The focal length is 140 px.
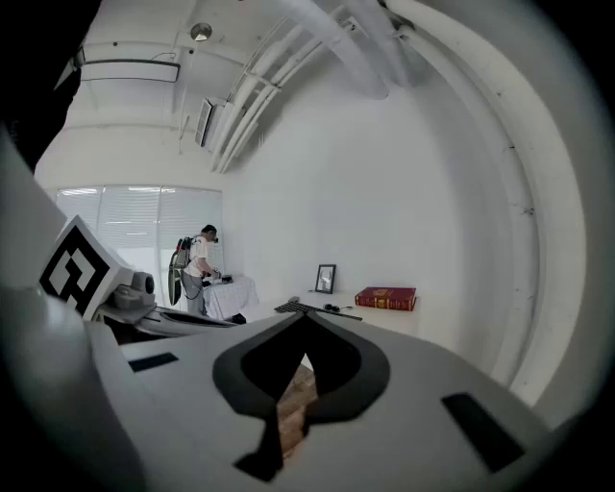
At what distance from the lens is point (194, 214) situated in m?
2.144

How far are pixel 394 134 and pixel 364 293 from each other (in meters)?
0.900

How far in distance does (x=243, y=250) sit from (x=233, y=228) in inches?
22.43

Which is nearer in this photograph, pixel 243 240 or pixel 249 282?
pixel 249 282

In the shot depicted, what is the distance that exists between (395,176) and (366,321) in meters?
0.726

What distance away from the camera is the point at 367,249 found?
0.820 m

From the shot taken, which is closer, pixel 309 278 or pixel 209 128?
pixel 309 278

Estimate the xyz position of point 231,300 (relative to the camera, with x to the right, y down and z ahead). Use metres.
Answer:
(-1.047, 0.777, 1.790)

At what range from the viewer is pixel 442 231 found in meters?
0.528

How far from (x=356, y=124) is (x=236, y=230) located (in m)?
2.441

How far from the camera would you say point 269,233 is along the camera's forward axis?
163.6cm

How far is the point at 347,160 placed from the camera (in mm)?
877

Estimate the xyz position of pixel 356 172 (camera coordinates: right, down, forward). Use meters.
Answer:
(0.306, -0.450, 0.842)

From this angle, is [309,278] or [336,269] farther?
[309,278]

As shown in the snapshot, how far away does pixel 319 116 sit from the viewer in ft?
3.368

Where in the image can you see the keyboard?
[300, 308]

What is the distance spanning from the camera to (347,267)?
0.924 meters

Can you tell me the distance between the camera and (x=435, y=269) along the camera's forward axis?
1.818 ft

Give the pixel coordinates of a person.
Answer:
(197, 270)
